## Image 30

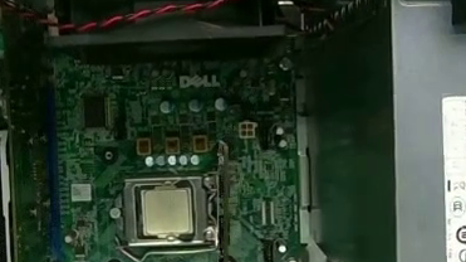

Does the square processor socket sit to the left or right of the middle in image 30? Left
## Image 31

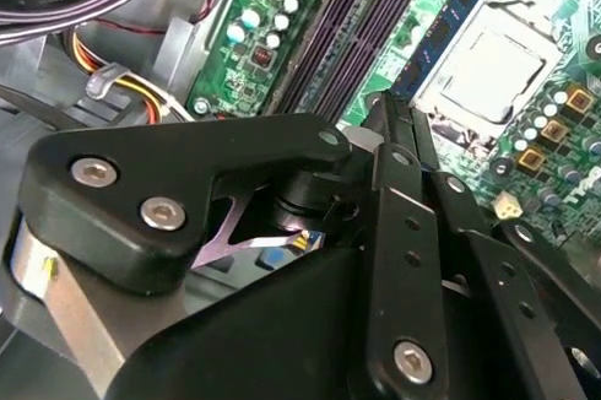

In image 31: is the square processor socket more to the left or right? Right
